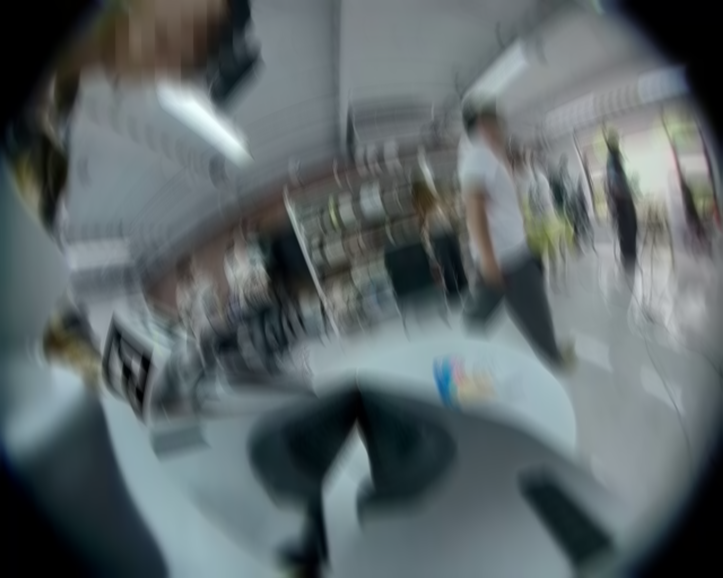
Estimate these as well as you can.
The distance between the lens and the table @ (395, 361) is 0.41 m.
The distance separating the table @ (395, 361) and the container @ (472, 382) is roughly 0.20 m.
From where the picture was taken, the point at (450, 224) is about 1.72 m away.
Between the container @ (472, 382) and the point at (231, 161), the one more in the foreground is the container @ (472, 382).
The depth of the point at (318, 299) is 3.01 m.
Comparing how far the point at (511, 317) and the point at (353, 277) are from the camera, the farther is the point at (353, 277).
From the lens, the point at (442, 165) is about 2.06 m away.
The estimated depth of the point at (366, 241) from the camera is 2.31 m.
